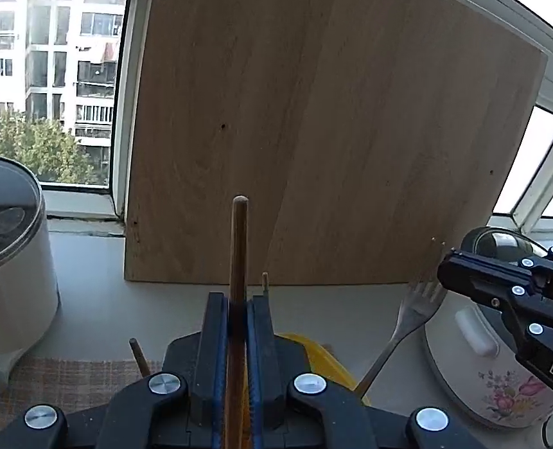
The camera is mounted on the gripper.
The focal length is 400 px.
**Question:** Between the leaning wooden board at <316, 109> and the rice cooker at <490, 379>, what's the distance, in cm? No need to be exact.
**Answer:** around 36cm

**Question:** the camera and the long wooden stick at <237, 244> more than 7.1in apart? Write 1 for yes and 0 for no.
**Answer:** 0

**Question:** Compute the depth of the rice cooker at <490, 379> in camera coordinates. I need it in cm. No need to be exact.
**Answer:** around 38cm

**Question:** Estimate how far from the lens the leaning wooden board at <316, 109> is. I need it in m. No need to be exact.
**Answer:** around 0.41m

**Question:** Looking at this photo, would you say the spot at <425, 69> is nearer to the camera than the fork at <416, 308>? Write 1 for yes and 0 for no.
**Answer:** 0

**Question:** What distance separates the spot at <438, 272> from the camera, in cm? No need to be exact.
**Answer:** around 21cm

